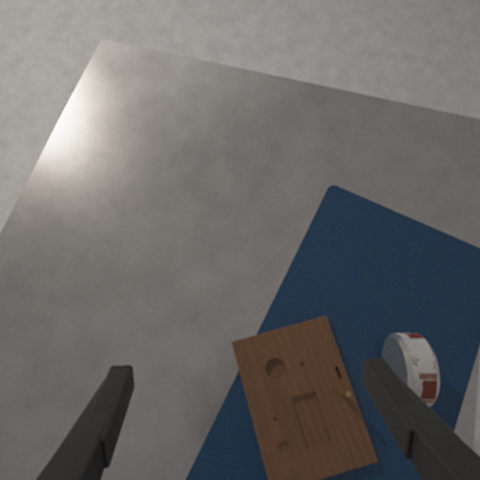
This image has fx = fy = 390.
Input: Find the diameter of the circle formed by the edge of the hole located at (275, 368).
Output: 2.6 centimetres.
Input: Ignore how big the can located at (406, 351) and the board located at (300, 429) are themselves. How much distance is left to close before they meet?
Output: 3.9 centimetres.
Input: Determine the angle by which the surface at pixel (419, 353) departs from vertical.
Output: 68°.
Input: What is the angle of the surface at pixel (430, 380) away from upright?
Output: 73°.
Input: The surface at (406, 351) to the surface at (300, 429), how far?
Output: 15.9 centimetres.
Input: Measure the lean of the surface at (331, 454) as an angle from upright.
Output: 90°.
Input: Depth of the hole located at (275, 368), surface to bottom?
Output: 0.6 centimetres.
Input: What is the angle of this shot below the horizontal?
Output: 70°.
